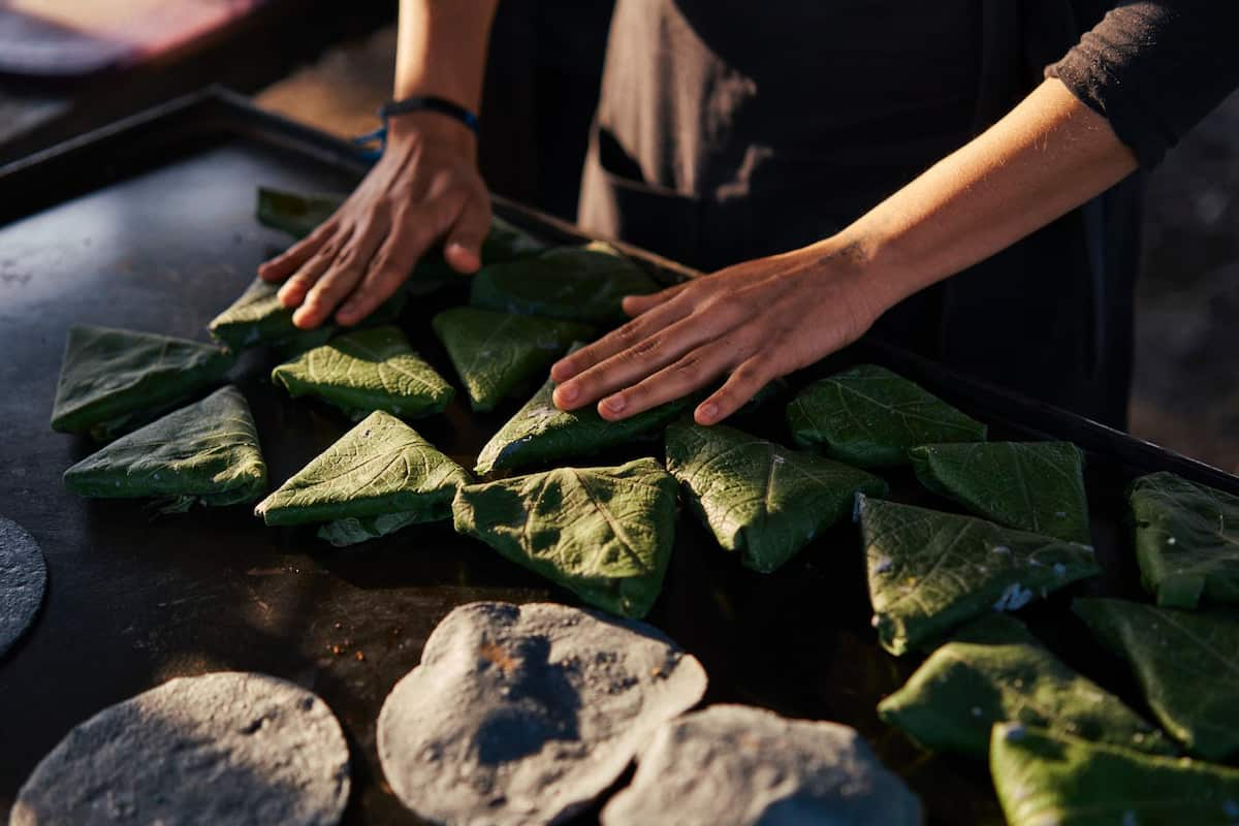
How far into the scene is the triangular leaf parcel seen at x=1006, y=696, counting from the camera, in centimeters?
I'd say 81.9 cm.
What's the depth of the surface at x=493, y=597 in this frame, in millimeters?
898 mm or so.
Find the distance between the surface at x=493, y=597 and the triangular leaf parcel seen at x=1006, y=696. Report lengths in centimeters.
Roughly 26.9 cm.
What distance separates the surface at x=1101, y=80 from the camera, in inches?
36.7 in from the camera.
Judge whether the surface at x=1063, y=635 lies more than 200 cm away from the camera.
No.
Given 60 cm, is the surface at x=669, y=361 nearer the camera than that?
No.
